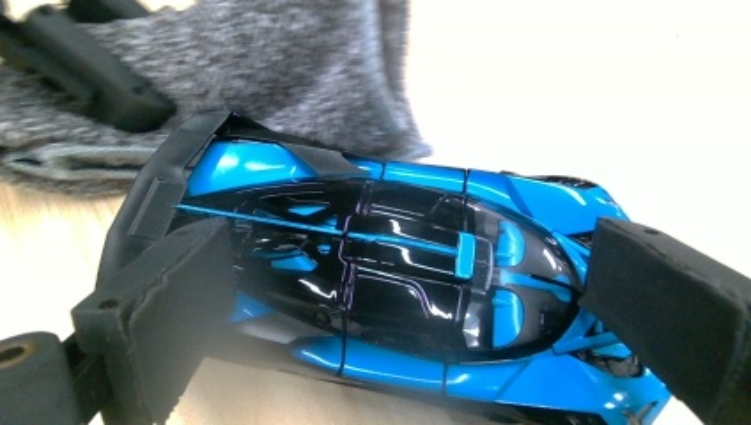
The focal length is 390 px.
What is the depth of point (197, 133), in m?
0.112
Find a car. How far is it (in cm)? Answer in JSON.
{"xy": [410, 262], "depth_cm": 9.0}
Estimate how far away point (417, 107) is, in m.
0.157
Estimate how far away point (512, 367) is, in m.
0.090
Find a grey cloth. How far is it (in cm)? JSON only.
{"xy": [296, 62], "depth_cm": 11.2}
